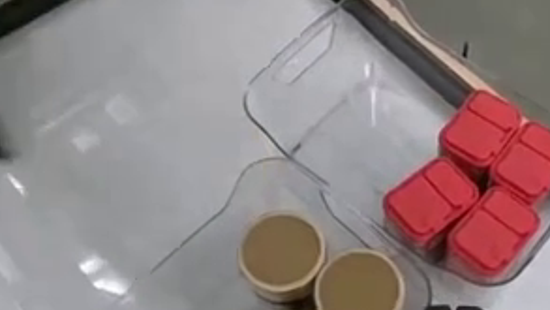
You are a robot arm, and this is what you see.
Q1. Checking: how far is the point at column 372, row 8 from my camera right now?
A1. 25.5 inches

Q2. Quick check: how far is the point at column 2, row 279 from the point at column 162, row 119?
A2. 7.7 inches

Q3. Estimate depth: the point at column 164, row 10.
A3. 27.6 inches

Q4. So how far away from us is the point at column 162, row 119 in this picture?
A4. 24.6 inches

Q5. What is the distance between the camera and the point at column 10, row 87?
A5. 26.4 inches

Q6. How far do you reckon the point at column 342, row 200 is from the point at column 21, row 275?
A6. 11.0 inches

